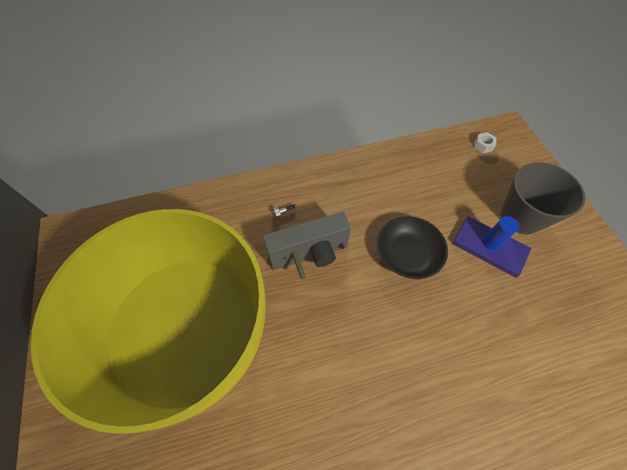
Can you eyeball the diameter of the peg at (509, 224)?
21 millimetres
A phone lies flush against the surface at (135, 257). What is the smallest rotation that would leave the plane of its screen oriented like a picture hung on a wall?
12°
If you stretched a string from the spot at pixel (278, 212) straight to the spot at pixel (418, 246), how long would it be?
182 millimetres
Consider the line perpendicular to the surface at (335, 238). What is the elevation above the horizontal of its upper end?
0°
